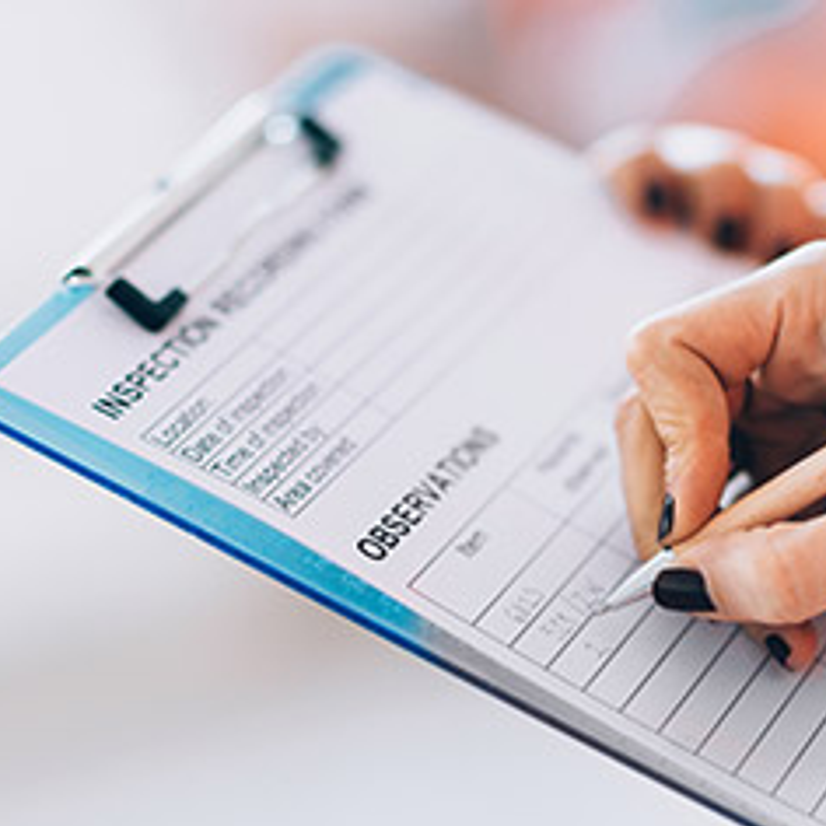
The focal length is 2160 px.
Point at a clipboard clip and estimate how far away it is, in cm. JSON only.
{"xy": [190, 190], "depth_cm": 58.3}
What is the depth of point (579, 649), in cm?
50.6
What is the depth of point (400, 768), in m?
0.778
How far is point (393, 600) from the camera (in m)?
0.496
